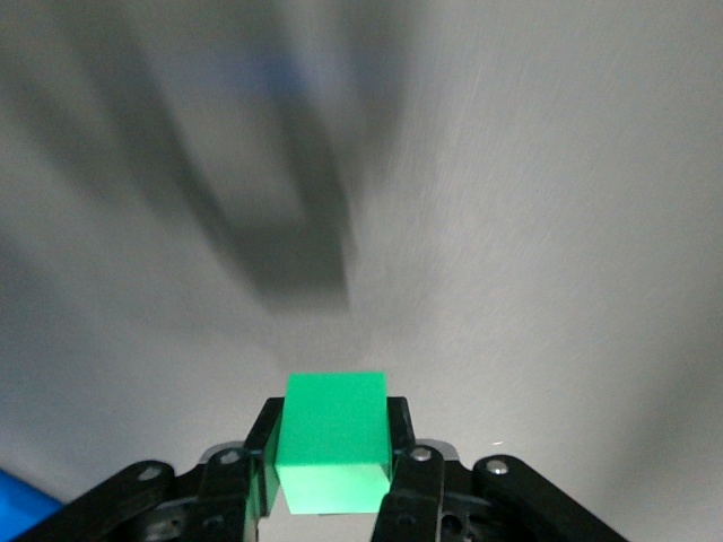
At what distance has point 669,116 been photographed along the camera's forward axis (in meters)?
0.138

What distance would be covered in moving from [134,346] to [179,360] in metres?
0.021

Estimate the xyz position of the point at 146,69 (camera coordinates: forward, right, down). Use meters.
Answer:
(0.124, -0.062, -0.059)

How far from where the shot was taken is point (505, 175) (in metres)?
0.150

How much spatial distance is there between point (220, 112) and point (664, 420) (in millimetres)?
299

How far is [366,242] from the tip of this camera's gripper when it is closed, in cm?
7.6

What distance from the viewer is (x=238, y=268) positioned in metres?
0.174

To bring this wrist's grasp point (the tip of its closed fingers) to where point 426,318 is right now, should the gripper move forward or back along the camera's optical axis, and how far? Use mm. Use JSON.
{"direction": "forward", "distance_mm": 33}

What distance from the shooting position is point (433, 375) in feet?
0.743

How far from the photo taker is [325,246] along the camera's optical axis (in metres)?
0.168

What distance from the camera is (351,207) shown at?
157 millimetres

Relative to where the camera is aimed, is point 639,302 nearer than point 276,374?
Yes

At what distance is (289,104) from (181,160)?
41 millimetres

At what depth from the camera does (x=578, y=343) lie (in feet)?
0.701

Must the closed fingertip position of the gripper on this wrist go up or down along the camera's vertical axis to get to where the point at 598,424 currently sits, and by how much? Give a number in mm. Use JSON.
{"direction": "down", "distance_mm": 29}

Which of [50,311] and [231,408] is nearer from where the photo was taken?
[50,311]

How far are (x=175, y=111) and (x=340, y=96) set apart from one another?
0.050 meters

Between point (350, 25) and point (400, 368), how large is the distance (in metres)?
0.156

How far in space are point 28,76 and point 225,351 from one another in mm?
129

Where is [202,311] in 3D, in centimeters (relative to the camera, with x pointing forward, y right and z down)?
(18.9, -7.0, 1.5)

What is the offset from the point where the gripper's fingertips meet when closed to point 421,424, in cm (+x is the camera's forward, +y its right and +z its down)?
(9.5, 4.4, 2.6)

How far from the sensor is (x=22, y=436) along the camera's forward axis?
0.253m

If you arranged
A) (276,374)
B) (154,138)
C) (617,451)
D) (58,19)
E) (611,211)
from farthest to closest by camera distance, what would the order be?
(617,451) > (276,374) > (611,211) > (154,138) > (58,19)

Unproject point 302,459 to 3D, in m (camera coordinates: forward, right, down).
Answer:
(0.129, -0.019, 0.054)

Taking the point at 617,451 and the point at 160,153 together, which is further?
the point at 617,451

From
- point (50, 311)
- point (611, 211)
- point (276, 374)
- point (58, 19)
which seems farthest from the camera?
point (276, 374)

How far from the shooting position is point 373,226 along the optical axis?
0.163 m
